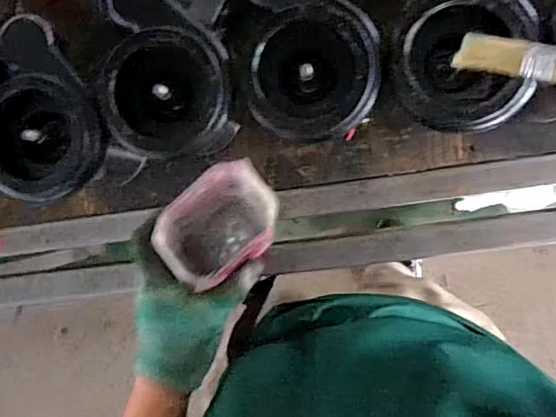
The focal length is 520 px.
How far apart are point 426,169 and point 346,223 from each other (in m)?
0.72

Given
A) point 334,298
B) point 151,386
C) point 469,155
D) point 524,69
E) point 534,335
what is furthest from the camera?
point 534,335

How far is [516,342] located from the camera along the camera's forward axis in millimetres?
1342

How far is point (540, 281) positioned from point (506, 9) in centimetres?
110.2

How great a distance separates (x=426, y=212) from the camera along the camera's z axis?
1279 mm

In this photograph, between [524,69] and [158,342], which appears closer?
[524,69]

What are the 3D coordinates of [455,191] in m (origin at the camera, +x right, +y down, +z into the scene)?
(0.210, -0.021, 0.620)

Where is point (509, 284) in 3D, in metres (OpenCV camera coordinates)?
(0.588, 0.191, 1.343)

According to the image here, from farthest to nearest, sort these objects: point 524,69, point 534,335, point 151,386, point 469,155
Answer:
point 534,335, point 469,155, point 151,386, point 524,69

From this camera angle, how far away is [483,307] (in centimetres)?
134.4

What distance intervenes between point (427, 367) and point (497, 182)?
0.30 m

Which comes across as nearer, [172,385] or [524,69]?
[524,69]

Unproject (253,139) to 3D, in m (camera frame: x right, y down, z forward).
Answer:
(-0.030, -0.084, 0.622)

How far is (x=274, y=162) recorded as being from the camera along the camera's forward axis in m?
0.62

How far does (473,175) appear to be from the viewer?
0.61 m

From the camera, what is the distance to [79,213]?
65.6 cm

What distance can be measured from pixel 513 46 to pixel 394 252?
13.18 inches

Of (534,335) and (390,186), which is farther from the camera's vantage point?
(534,335)

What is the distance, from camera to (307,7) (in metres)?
0.43

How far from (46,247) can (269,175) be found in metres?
0.34

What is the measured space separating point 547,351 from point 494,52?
1223 millimetres

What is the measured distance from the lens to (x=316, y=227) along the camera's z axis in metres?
1.33

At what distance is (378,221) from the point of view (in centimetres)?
132.8
